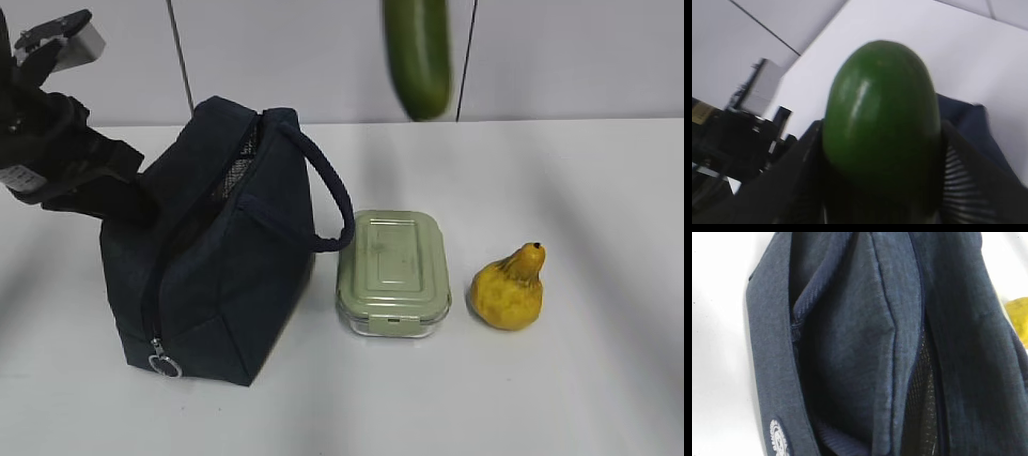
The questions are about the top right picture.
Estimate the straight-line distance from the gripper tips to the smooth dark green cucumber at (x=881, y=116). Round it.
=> 4 cm
